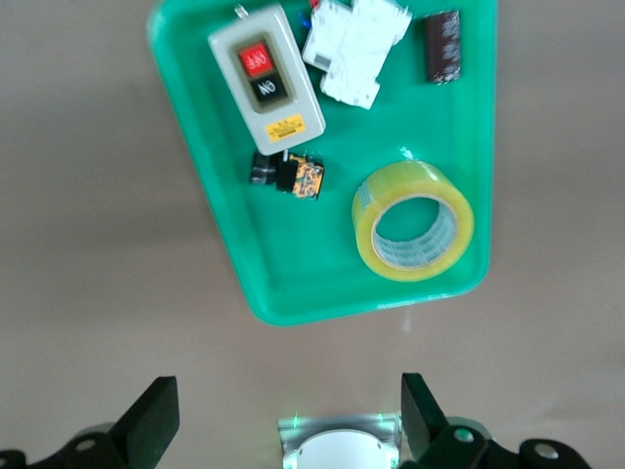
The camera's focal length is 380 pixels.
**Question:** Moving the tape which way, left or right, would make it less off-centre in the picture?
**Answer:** left

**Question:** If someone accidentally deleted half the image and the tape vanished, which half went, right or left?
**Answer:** right

